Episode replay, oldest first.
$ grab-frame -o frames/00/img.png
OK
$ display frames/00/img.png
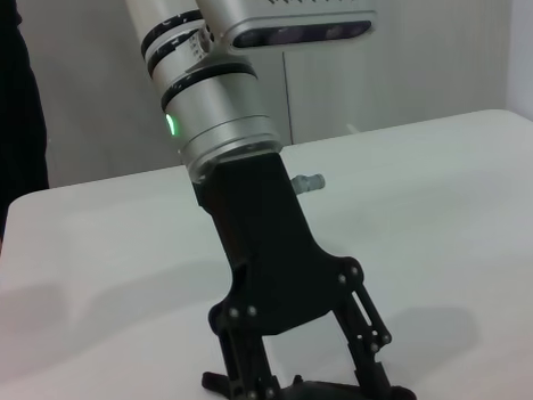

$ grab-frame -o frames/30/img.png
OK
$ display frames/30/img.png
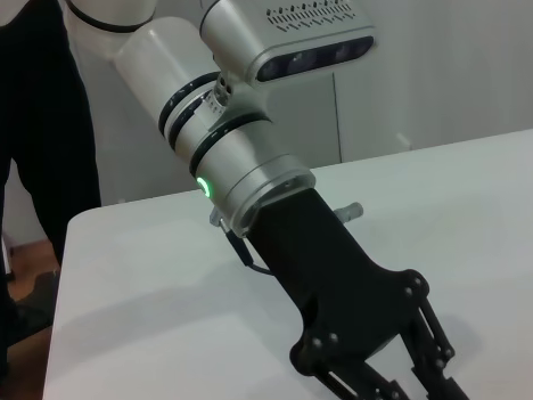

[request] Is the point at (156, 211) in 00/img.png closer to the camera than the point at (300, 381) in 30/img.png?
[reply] no
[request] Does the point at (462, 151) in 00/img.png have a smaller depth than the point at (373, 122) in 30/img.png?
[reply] yes
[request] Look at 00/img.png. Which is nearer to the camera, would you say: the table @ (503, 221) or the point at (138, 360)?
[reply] point at (138, 360)
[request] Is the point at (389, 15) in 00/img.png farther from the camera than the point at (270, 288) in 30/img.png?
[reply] yes
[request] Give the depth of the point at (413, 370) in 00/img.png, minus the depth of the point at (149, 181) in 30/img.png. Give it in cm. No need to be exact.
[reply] -163
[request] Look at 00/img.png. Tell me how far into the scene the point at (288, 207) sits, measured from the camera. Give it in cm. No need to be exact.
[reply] 35
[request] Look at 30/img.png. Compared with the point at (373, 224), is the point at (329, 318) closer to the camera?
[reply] yes
